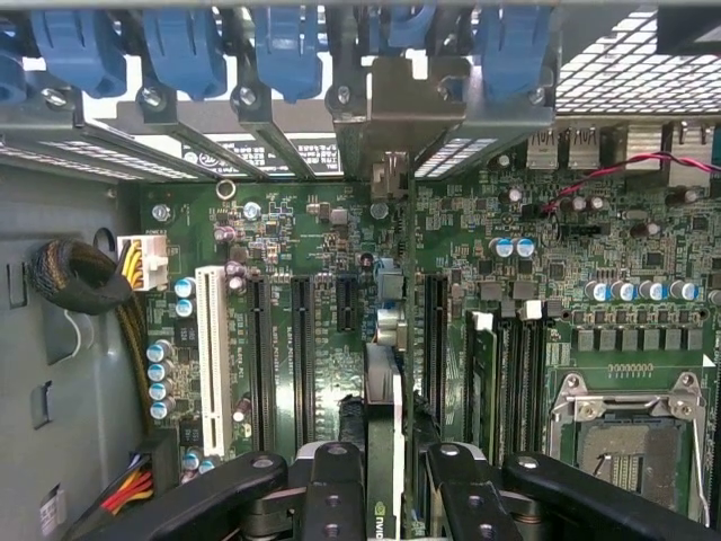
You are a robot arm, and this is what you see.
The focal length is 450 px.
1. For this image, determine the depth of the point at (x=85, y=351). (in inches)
6.8 inches
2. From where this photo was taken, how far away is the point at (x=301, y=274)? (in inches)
8.1 inches
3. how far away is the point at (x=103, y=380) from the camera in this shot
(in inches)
7.3 inches
